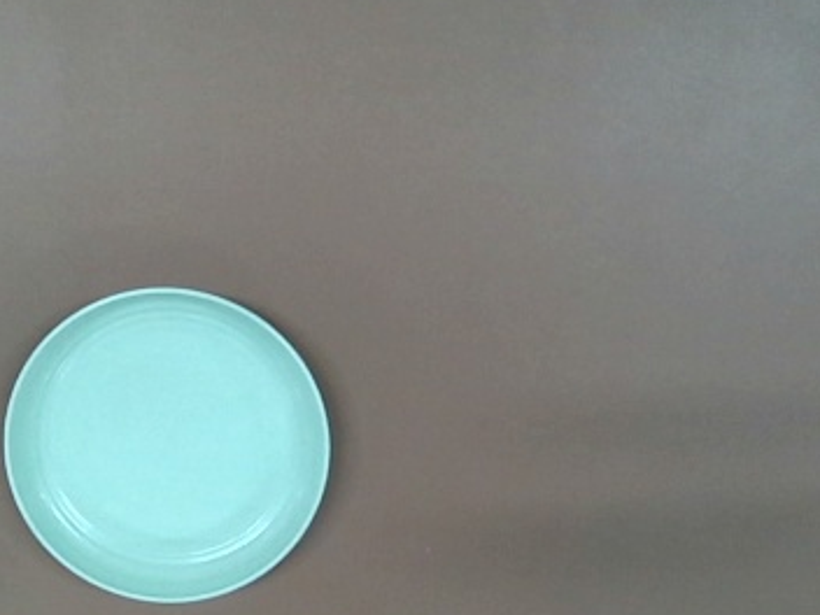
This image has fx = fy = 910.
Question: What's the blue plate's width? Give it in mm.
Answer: 198

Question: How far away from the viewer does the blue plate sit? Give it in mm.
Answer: 569

